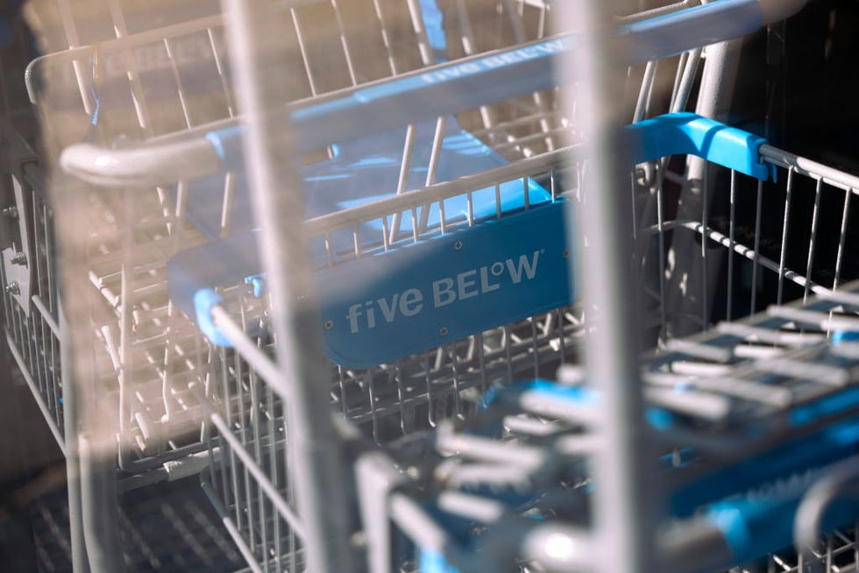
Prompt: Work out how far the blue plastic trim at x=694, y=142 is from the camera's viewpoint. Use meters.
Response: Roughly 1.312 m.

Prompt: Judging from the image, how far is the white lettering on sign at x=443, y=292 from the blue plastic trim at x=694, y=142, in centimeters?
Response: Roughly 22.6 cm.

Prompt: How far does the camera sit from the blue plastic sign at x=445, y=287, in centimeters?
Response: Roughly 128.1 cm.

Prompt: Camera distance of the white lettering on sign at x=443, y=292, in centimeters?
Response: Roughly 128.1 cm.

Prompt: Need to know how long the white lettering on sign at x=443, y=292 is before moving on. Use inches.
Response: Roughly 5.9 in.

